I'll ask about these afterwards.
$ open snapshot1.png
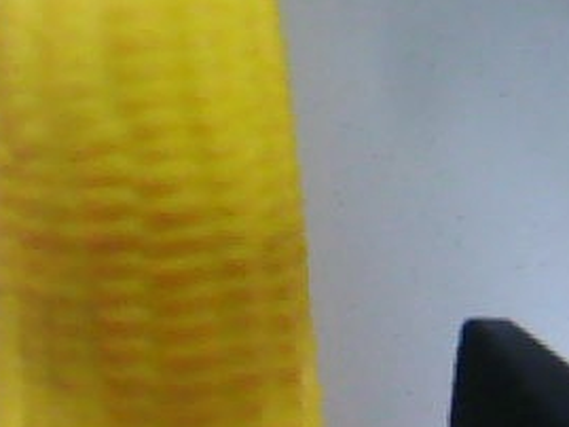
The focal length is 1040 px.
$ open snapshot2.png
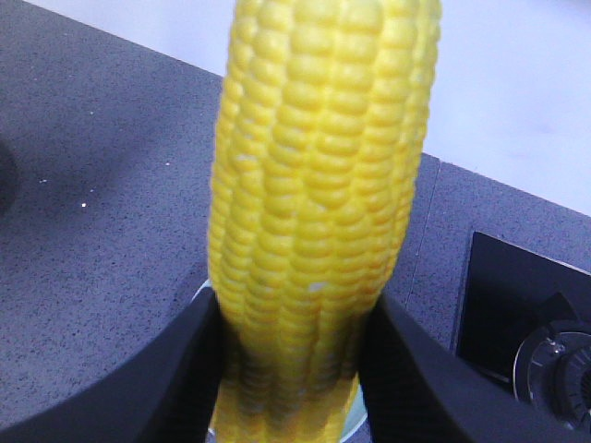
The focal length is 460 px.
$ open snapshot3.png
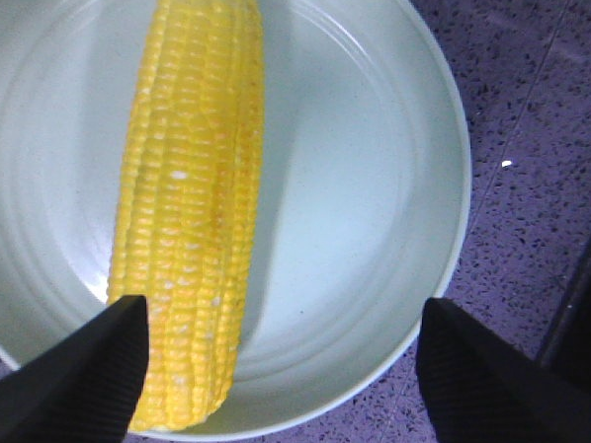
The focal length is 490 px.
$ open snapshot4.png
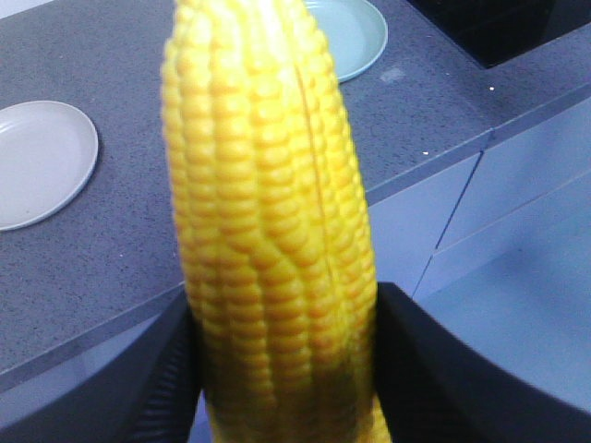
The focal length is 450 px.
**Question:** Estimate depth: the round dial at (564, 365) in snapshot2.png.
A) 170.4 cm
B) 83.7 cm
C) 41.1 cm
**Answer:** C

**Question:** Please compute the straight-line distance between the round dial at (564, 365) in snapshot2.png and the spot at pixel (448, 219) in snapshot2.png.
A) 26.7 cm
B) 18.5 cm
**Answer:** B

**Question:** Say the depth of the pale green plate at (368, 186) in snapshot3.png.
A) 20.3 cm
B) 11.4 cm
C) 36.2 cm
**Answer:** A

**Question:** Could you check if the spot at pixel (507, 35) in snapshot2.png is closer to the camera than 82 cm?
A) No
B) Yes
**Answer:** B

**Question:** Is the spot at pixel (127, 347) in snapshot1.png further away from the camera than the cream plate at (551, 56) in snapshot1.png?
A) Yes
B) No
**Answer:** B

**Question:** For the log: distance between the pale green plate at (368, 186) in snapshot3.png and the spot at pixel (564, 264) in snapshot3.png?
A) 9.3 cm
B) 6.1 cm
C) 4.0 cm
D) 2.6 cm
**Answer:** A

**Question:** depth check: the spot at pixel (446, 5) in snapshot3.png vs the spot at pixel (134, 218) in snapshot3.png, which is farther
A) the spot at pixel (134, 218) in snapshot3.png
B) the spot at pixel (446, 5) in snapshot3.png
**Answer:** B

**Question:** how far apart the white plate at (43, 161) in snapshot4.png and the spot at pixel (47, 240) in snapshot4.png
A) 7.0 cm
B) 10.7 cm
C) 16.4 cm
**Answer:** B

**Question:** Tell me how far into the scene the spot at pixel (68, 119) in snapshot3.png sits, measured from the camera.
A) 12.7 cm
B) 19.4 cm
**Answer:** B

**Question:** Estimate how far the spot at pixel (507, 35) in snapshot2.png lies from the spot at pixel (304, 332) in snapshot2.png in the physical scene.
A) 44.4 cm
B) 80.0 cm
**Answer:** A

